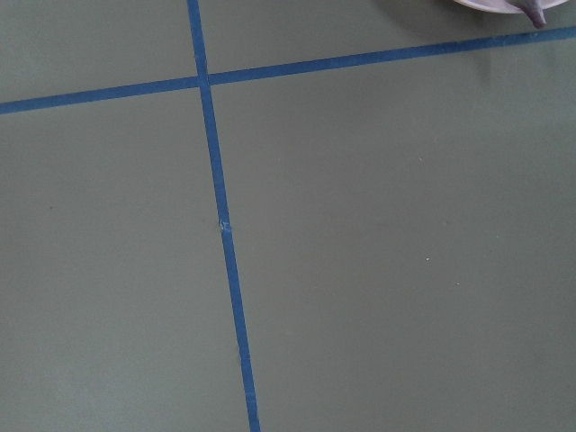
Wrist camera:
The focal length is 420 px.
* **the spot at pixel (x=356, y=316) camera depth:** 0.407 m
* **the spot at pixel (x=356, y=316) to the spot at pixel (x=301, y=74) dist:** 0.236 m
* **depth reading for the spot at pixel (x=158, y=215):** 0.397 m
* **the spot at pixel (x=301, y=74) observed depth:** 0.385 m
